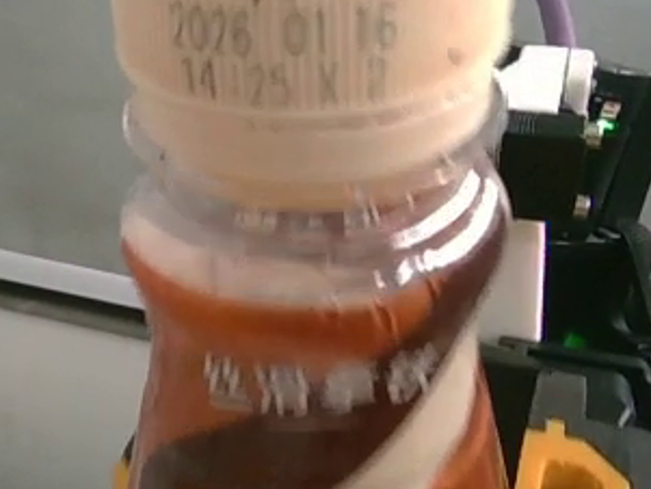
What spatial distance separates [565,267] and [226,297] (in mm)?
241

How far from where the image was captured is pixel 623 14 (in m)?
0.730

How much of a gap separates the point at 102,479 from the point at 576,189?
2.570 feet

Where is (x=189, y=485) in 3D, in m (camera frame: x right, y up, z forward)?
(-0.014, -0.024, 0.085)

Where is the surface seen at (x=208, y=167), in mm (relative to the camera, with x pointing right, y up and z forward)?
(-9, 6, 67)

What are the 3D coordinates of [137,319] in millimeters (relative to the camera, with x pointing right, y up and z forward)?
(-182, -72, 809)

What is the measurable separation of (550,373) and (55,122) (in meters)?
0.621

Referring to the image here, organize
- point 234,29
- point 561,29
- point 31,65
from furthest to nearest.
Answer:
1. point 31,65
2. point 561,29
3. point 234,29

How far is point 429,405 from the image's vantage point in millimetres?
82

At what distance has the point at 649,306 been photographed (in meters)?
0.289

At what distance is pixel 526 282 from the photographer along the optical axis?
20.3 centimetres

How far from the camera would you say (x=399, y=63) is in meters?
0.062

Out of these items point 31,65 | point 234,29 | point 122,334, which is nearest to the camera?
point 234,29

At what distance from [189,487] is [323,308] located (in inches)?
1.11

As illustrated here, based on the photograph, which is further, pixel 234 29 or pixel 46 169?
pixel 46 169

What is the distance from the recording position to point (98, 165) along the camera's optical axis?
0.742 metres

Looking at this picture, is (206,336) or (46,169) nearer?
(206,336)

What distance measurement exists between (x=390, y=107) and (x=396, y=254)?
0.043 ft

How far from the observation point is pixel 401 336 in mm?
73

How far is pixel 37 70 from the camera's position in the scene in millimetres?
710

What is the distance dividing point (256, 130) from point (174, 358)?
1.05 inches

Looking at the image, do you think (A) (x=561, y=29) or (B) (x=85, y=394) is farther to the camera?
(B) (x=85, y=394)

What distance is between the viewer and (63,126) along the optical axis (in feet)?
2.390
